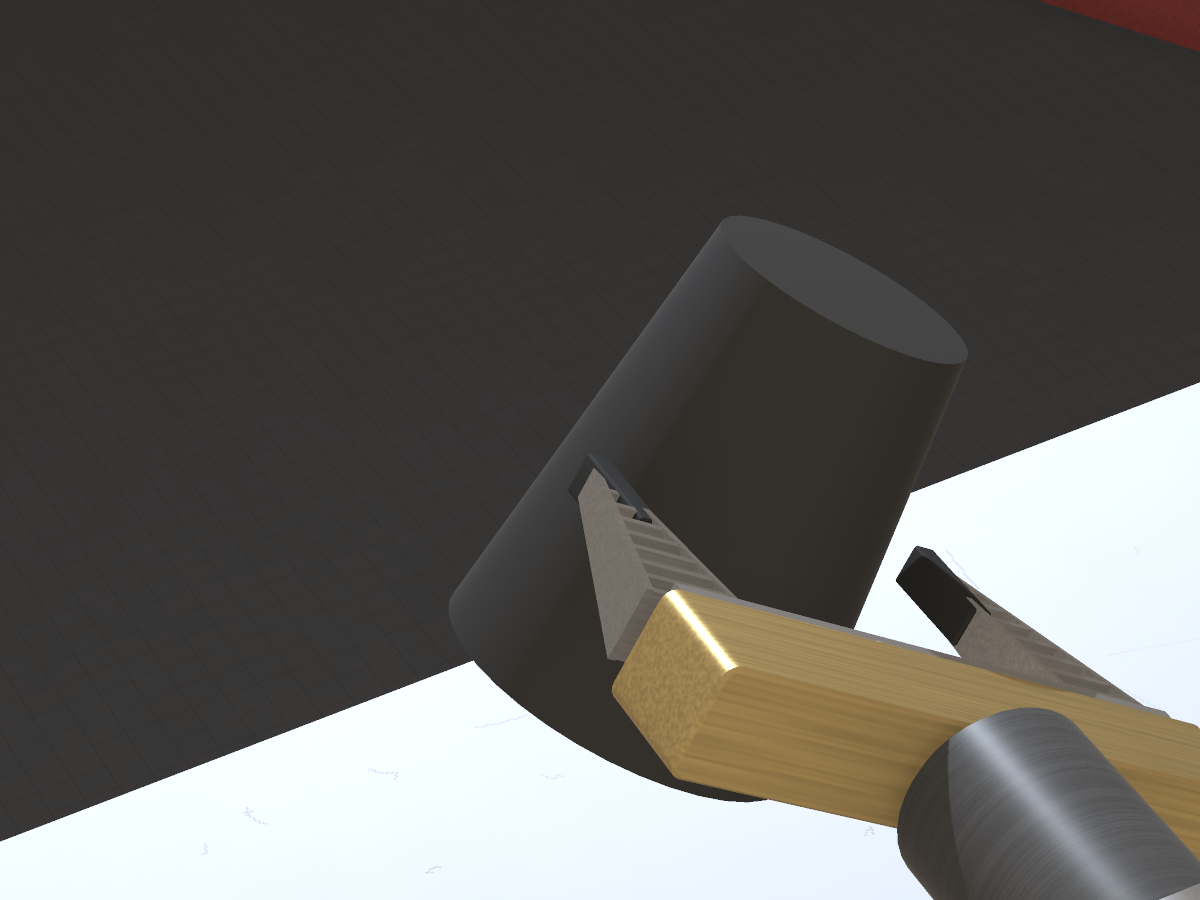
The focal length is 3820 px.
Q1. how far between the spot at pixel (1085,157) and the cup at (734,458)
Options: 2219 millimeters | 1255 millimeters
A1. 2219 millimeters

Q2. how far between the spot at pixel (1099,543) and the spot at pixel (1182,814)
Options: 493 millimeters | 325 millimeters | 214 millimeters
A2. 493 millimeters

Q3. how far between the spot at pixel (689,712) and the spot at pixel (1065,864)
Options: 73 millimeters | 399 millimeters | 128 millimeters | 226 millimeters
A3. 73 millimeters

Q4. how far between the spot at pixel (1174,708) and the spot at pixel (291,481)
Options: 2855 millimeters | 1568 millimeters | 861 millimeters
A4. 1568 millimeters

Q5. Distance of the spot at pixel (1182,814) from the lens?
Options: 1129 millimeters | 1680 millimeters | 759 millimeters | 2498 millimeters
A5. 759 millimeters

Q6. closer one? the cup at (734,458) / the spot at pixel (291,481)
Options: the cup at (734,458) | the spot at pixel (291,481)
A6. the cup at (734,458)

